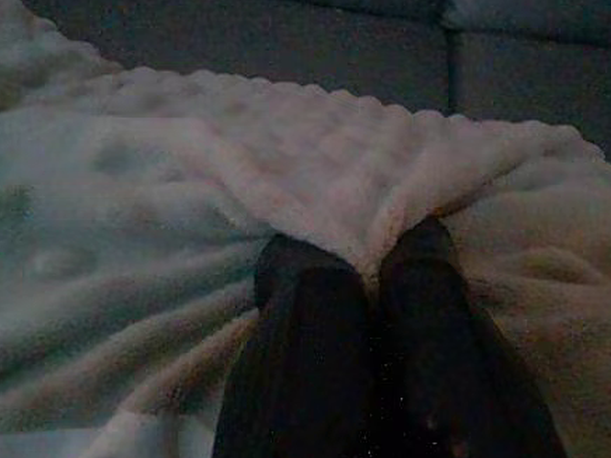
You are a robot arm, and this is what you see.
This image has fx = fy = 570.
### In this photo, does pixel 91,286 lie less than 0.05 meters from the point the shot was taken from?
No.

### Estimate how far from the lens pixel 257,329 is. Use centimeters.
7.3 centimeters.

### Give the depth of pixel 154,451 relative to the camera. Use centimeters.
8.3 centimeters.

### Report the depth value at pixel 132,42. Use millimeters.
503 millimeters.

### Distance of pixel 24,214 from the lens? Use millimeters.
109 millimeters.

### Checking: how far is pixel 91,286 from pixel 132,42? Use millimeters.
457 millimeters.

